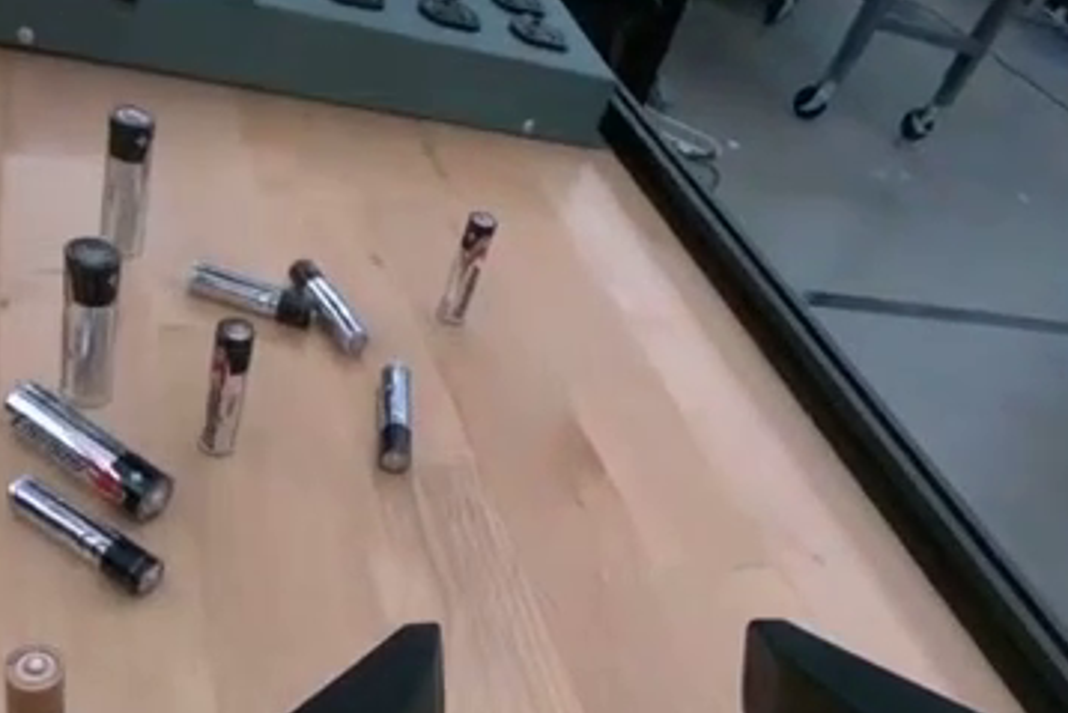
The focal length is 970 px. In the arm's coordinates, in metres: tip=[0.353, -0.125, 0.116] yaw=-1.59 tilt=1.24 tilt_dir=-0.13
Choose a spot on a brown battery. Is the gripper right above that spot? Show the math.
Brown battery: pixel (31, 678)
Where the gripper would land: below the picture
Error right in the picture ≈ -0.074 m
Error up in the picture ≈ 0.039 m
Picture right, in the arm's axes = (cos(yaw), sin(yaw)) = (cos(-1.59), sin(-1.59)) = (-0.019, -1.000)
Picture up, in the arm's axes = (-sin(yaw), cos(yaw)) = (1.000, -0.019)
Move = error right · picture right + error up · picture up = -0.074 · (-0.019, -1.000) + 0.039 · (1.000, -0.019) = (0.040, 0.073) m
Goal = tip + move = (0.353, -0.125) + (0.040, 0.073) = (0.393, -0.052) m
Length of the move = √(0.040² + 0.073²) = 0.083 m
Lined up (within 0.02 m)? 0.083 ≥ 0.02, so no
